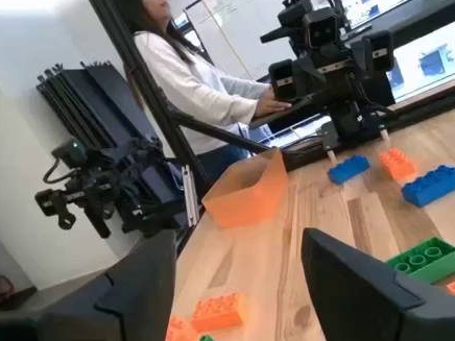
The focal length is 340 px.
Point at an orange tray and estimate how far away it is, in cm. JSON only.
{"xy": [242, 199], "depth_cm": 59.5}
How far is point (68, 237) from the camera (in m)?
3.018
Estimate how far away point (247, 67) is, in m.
3.243
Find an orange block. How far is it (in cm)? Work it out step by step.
Pixel: (219, 313)
Endpoints: (192, 317), (245, 307)
Size in the image = √((245 - 192)² + (317 - 307)²) = 54 px
True size ≈ 6.6 cm
Distance = focal length × true size / size in the image = 340 × 6.6 / 54 = 41.6 cm
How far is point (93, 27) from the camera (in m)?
3.189
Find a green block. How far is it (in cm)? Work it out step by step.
Pixel: (432, 261)
Endpoints: (418, 245), (436, 281)
Size in the image = √((436 - 418)² + (281 - 245)²) = 40 px
True size ≈ 3.5 cm
Distance = focal length × true size / size in the image = 340 × 3.5 / 40 = 29.8 cm
